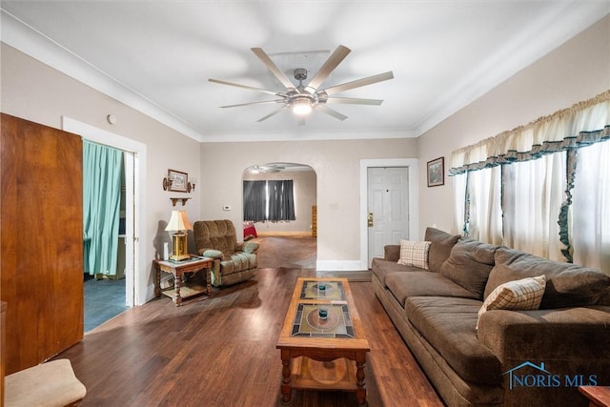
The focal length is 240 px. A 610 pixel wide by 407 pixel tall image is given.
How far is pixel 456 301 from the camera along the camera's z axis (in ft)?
6.88

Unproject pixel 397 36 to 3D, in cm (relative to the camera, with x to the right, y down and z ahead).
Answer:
(77, -139, 203)

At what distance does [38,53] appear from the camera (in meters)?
2.03

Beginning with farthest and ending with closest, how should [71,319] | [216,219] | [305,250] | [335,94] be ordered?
[305,250]
[216,219]
[335,94]
[71,319]

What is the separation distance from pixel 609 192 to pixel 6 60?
438 centimetres

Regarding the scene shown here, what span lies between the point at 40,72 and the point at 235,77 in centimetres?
162

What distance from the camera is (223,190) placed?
16.1 ft

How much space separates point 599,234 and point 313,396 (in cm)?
224

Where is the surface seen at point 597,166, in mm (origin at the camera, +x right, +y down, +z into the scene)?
(2016, -257, 1685)

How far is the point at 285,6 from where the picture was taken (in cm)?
172

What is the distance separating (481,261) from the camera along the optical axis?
2287mm

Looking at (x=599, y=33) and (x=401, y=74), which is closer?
(x=599, y=33)

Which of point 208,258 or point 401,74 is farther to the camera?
point 208,258

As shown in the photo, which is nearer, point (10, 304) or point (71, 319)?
point (10, 304)

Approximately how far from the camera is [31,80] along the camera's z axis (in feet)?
6.57

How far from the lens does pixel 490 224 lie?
8.73 ft

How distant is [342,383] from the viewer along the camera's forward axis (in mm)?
1709

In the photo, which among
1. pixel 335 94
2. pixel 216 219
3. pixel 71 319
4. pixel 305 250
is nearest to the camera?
pixel 71 319

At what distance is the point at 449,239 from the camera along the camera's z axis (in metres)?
2.96

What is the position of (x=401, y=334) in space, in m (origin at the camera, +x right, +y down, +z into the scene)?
(0.93, 1.26, 2.35)

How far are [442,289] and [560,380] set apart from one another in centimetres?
100

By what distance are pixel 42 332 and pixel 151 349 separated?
0.82 m

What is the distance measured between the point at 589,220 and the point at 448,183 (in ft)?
6.41
